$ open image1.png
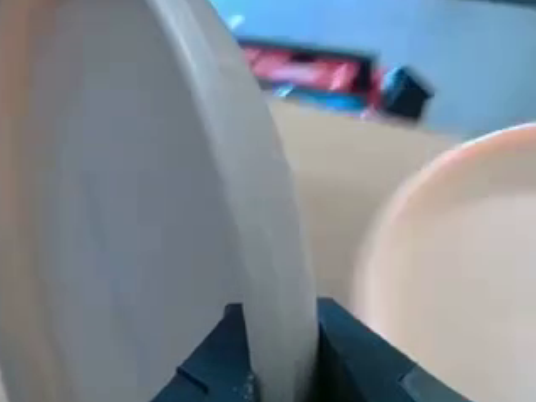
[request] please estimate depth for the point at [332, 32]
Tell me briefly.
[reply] Close to 176.7 cm.
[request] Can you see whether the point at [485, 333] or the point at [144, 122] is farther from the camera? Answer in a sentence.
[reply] That's the point at [485, 333].
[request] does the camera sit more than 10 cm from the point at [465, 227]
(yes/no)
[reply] yes
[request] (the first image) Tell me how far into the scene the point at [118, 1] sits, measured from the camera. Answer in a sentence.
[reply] It's roughly 14.6 cm from the lens.
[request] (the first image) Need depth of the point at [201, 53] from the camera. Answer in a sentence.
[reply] That's 8.6 cm.
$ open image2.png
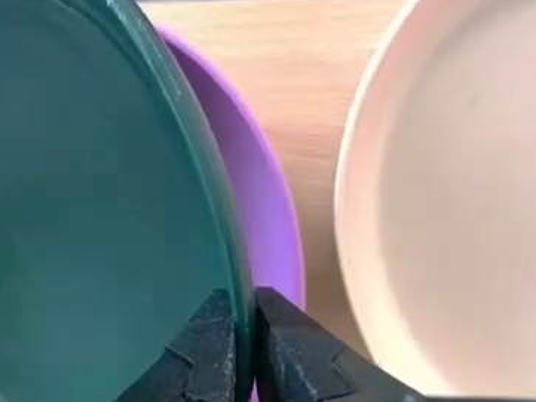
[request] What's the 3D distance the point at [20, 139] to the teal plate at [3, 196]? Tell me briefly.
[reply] About 2.1 cm, straight-line.
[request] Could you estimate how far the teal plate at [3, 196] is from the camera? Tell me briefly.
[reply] Roughly 13.7 cm from the viewpoint.
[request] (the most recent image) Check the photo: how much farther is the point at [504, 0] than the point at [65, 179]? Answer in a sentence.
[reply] The point at [504, 0] sits 2.6 cm further back.
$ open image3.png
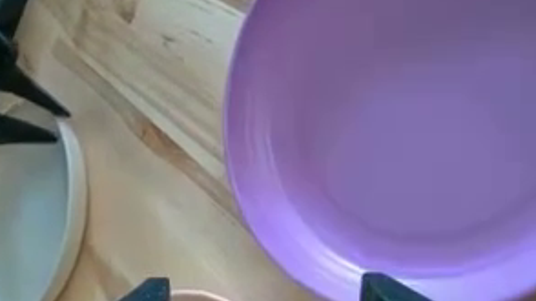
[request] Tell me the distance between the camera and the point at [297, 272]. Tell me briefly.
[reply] 25.9 cm, roughly.
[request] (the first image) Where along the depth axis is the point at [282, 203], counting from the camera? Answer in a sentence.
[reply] It's about 8.7 cm away.
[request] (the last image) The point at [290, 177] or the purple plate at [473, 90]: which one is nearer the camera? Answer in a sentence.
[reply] The purple plate at [473, 90] is nearer.
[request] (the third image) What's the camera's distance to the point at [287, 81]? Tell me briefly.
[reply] Depth: 30.9 cm.
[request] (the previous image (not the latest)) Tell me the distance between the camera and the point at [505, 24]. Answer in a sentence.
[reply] I'd say 15.4 cm.
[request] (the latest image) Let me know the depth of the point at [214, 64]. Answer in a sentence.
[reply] I'd say 36.1 cm.
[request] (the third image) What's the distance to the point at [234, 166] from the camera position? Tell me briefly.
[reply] About 29.7 cm.
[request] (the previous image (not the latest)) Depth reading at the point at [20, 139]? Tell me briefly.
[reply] Roughly 12.9 cm from the viewpoint.
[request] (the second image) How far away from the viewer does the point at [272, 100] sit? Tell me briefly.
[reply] About 19.0 cm from the camera.
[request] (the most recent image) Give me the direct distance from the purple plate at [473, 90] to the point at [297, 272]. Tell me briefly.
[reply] roughly 10.5 cm
